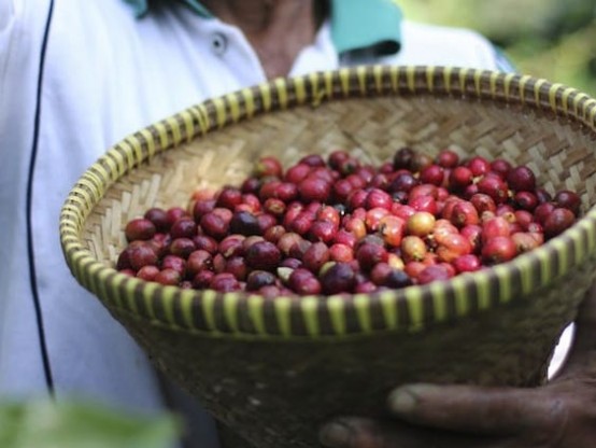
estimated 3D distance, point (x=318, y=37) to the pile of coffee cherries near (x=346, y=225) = 8.0in
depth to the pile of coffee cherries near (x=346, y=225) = 30.7in
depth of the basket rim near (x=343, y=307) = 24.0in
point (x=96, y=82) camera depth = 33.4in
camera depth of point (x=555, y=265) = 25.2in
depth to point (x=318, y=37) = 37.0in
